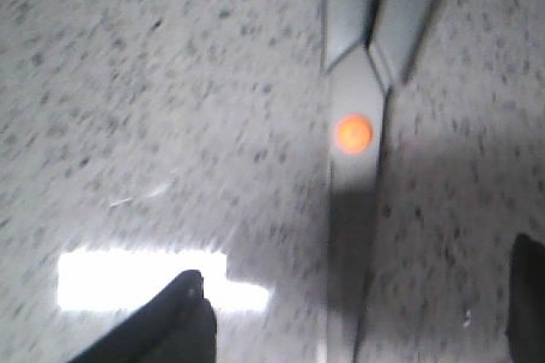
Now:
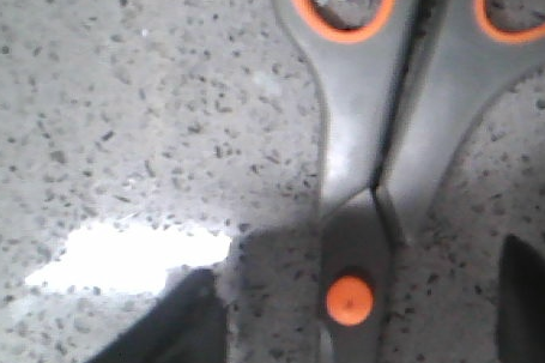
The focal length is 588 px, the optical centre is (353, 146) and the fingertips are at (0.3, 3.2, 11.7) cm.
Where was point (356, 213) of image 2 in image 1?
[353, 64]
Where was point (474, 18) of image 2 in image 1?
out of view
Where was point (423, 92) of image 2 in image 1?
out of view
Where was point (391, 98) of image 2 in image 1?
out of view
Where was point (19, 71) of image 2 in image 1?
out of view
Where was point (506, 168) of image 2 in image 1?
[470, 26]
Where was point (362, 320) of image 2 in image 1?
[364, 147]
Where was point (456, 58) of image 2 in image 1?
out of view
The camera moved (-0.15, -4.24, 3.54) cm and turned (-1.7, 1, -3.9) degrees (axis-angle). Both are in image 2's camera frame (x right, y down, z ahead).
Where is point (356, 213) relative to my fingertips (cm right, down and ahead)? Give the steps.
In image 1: (353, 64)
Lens distortion: small
Without the rotation = (353, 64) rotated by (1.7, -1, 3.9) degrees = (349, 46)
Disparity in y = 46 - 213 = -167 px
Pixels from centre = 46 - 146 = -100 px
Depth = (focal length × move down - pixels from centre × move ahead) / disparity = (588 × (-4.24) - (-100) × 3.54) / (-167) = (-2493.12 - (-354)) / (-167) = -2139.12 / (-167) = 12.8 cm
Right of the camera = (x - centre x) × depth / focal length = (356 - 353) × 12.8 / 588 = 0.1 cm
Down from the camera = (y - centre y) × depth / focal length = (213 - 146) × 12.8 / 588 = 1.5 cm
From the fingertips = (right, down, depth) - fingertips = (0.1, 1.5, 12.8) - (0.3, 3.2, 11.7) = (-0.2, -1.7, 1.1) cm
Between the fingers? no
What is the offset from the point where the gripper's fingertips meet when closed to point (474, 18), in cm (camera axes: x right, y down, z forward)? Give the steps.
In image 1: out of view, so can't triangulate
Estimated depth ≈ 12.3 cm
Right of the camera = (x - centre x) × depth / focal length = (474 - 353) × 12.3 / 588 = 2.5 cm
Down from the camera = (y - centre y) × depth / focal length = (18 - 146) × 12.3 / 588 = -2.7 cm
From the fingertips = (right, down, depth) - fingertips = (2.5, -2.7, 12.3) - (0.3, 3.2, 11.7) = (2.2, -5.9, 0.6) cm
Between the fingers? no
